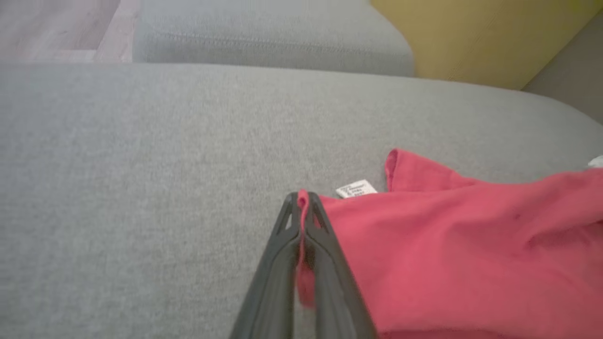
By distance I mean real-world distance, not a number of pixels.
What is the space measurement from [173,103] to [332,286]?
0.187 meters

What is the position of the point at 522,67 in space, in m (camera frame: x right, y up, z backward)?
(0.515, 0.264, -0.509)

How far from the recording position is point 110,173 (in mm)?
132

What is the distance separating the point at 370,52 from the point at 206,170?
17.10 inches

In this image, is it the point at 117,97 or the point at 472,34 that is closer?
the point at 117,97

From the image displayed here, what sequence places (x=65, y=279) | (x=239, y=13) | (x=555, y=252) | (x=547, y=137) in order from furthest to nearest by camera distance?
(x=239, y=13) → (x=547, y=137) → (x=555, y=252) → (x=65, y=279)

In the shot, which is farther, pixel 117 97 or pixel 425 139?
pixel 425 139

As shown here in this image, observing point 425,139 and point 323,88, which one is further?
point 323,88

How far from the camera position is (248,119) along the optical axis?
0.605 ft

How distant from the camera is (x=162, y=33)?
13.25 inches

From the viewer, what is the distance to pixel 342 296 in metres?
0.060

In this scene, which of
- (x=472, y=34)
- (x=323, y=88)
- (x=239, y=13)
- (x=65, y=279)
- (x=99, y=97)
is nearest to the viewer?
(x=65, y=279)

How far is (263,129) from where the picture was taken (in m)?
0.178

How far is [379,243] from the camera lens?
11.5 centimetres

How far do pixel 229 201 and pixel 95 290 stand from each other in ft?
0.233

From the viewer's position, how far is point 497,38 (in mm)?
434

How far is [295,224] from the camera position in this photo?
8.5 centimetres

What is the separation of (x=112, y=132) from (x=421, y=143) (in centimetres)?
24.1

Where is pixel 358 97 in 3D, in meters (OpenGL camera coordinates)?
(0.060, 0.086, -0.240)

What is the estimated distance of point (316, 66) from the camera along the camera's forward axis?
1.368 ft

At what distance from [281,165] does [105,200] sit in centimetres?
10.2

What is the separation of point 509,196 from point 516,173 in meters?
0.093

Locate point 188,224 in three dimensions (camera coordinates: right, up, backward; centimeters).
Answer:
(-6.0, -2.4, -12.2)
